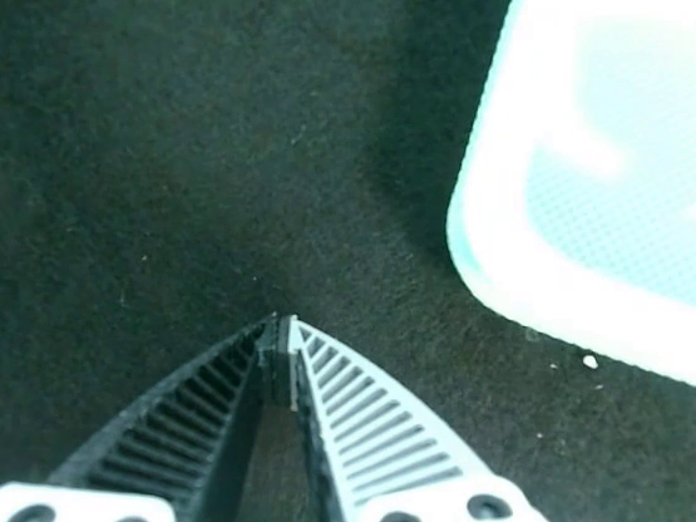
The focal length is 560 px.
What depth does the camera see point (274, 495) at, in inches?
5.8 in

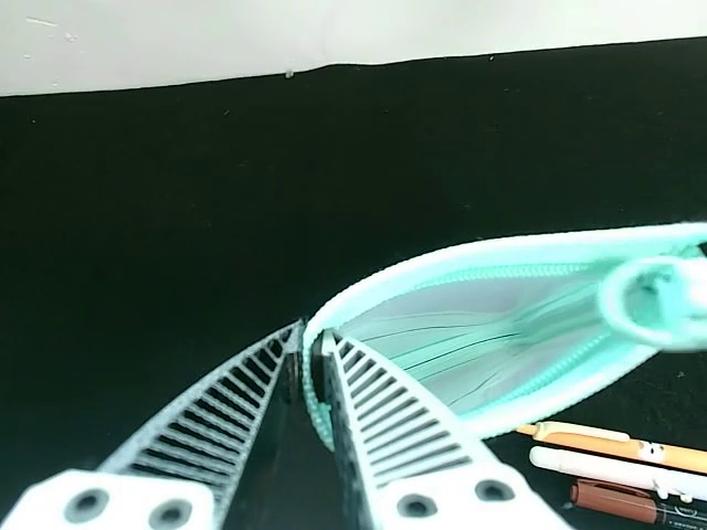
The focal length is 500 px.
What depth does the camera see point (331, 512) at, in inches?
12.5 in

